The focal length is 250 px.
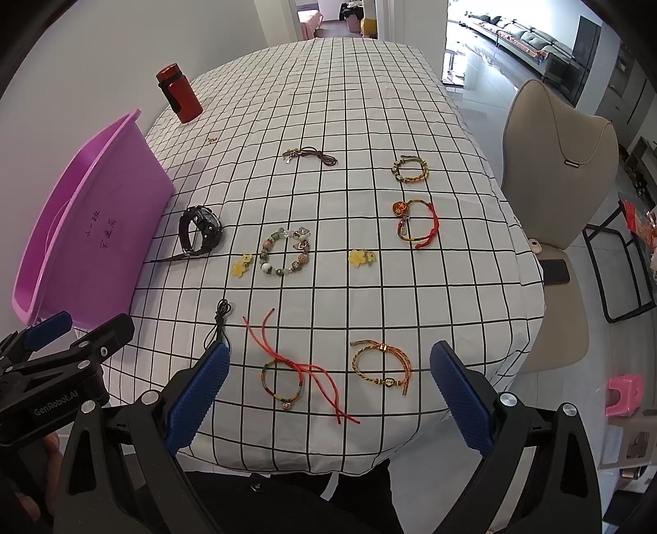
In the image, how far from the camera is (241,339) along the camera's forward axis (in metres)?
0.280

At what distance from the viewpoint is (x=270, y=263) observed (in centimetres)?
31.2

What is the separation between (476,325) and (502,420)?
223 millimetres

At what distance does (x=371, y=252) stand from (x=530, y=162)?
44.5 cm

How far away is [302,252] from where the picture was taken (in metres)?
0.311

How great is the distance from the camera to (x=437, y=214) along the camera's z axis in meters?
0.309

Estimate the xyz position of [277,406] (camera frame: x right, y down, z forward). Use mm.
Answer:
(-56, 137, 247)

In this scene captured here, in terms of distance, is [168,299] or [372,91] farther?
[372,91]

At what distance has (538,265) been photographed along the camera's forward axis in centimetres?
26.1

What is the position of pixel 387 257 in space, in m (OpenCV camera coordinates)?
(0.069, -0.028, 0.295)

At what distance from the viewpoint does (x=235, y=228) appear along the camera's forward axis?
33.9 cm

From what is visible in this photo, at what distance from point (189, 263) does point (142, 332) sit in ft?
0.442

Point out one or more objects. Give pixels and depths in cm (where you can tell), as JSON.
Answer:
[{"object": "beige chair", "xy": [563, 197]}, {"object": "pink stool", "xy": [624, 394]}, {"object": "beaded bracelet", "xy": [285, 255]}, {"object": "checked tablecloth", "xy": [369, 102], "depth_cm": 42.5}, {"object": "phone", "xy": [556, 270]}, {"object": "gold braided bracelet", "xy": [381, 365]}]

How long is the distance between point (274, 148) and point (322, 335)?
0.333m

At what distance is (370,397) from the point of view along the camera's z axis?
241 millimetres

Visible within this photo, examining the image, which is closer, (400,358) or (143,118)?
(400,358)

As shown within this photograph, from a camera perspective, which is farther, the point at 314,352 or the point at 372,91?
the point at 372,91

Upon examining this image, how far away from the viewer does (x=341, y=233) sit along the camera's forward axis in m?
0.314
